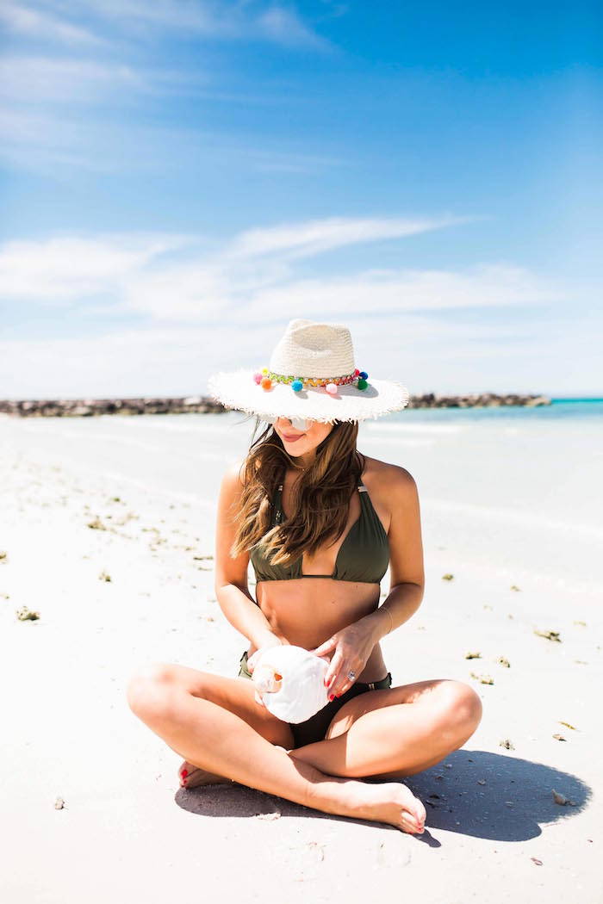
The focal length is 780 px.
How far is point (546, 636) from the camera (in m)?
5.273
